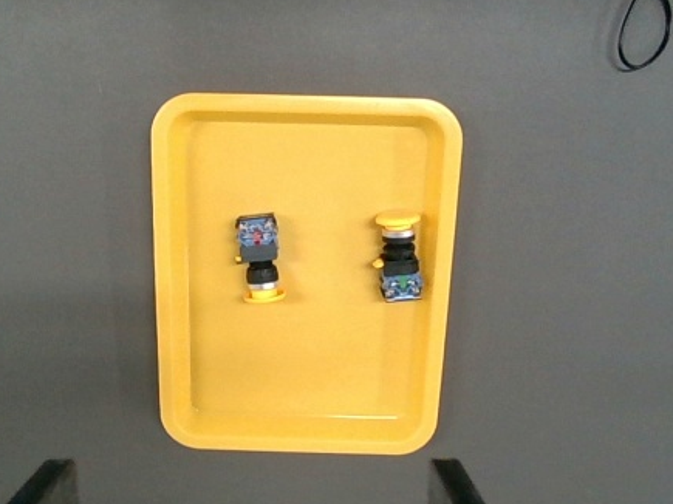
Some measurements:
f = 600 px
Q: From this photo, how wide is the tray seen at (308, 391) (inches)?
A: roughly 10.4 in
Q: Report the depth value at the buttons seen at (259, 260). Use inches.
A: Approximately 20.8 in.
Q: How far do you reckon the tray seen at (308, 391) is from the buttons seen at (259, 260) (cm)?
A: My estimate is 15.2 cm.
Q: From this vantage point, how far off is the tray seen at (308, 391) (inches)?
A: The depth is 23.4 in.
